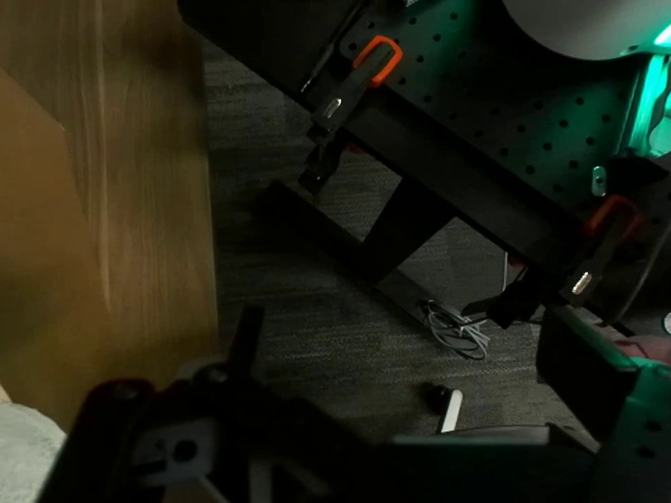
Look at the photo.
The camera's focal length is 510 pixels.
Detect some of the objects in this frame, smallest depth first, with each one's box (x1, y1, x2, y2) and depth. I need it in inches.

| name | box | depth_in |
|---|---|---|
| orange black clamp | [561, 195, 644, 307] | 15.3 |
| orange black clamp | [299, 36, 403, 194] | 16.1 |
| black perforated metal plate | [339, 0, 645, 216] | 16.6 |
| gray cable bundle | [424, 300, 490, 360] | 33.5 |

